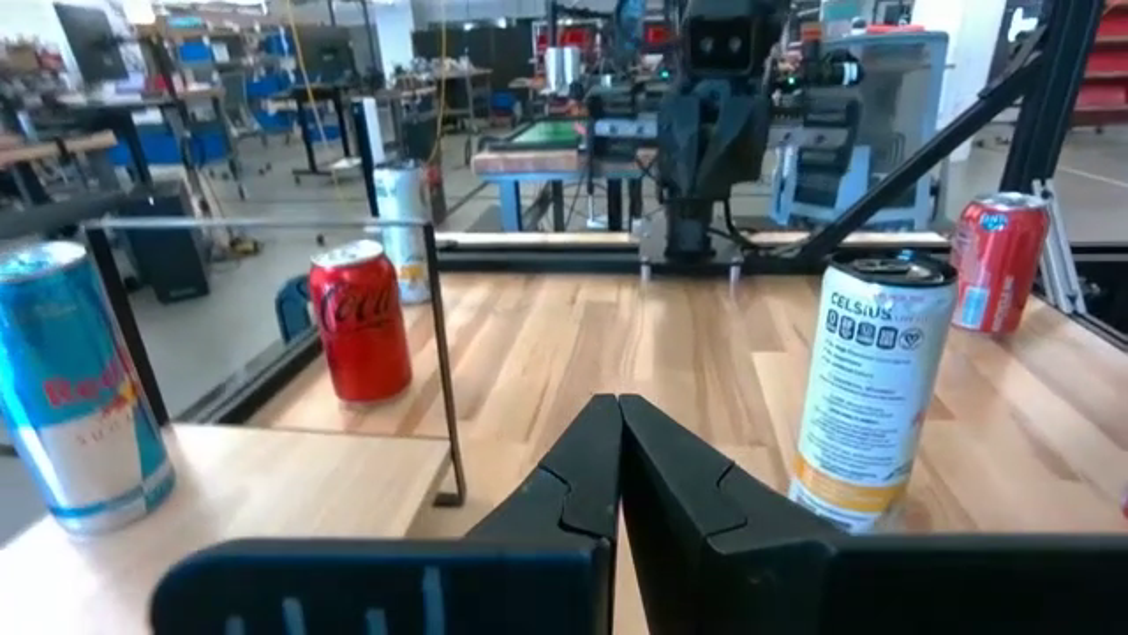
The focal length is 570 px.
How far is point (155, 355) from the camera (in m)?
2.580
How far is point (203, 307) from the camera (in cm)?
306.7
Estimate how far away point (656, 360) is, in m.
0.518
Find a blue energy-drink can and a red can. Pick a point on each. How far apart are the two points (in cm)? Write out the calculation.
Blue energy-drink can: pixel (83, 433), depth ≈ 26.4 cm
Red can: pixel (355, 290), depth ≈ 42.7 cm
Gap across the image ≈ 10.1 cm
Depth gap = 42.7 - 26.4 = 16.3 cm
Total distance = √(gap across the image² + depth gap²) = √(10.1² + 16.3²) = 19.2 cm
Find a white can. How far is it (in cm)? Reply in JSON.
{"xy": [887, 307], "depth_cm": 25.0}
